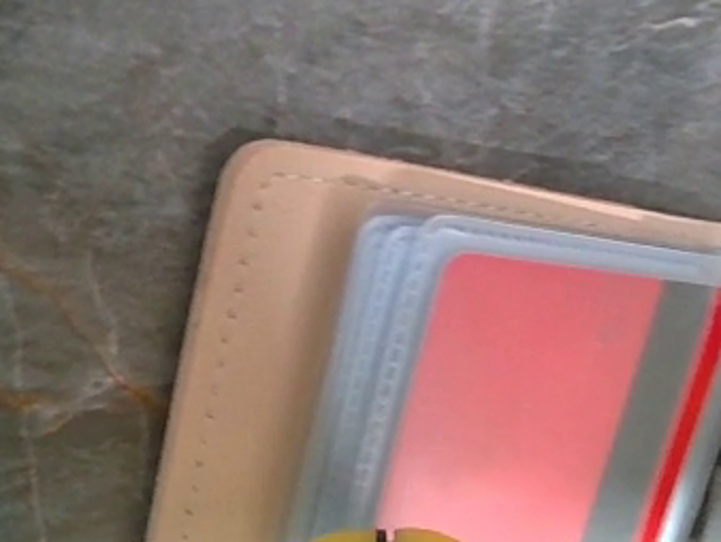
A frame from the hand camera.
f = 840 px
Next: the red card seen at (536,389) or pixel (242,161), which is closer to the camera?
Pixel (242,161).
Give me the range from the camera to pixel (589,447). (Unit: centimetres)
Around 12.4 centimetres.
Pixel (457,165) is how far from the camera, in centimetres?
Around 10.2 centimetres.
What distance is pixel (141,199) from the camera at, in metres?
Around 0.085 metres.
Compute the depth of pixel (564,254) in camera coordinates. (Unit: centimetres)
Around 11.1 centimetres.
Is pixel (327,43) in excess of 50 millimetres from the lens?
Yes.
